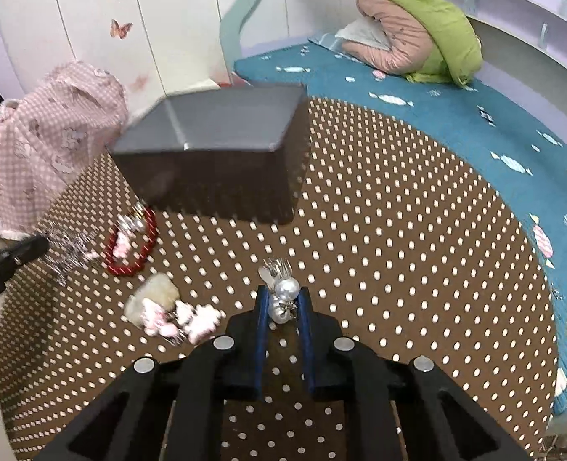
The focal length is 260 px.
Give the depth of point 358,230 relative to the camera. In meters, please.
0.183 meters or so.
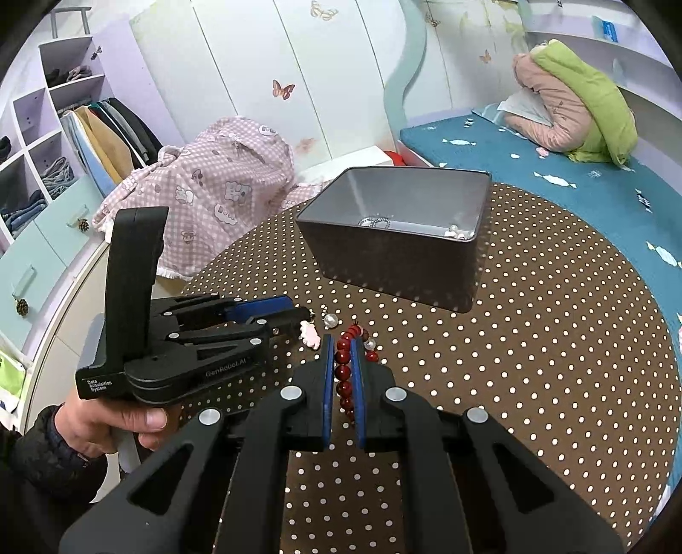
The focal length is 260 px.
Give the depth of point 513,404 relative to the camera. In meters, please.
0.122 meters or so.
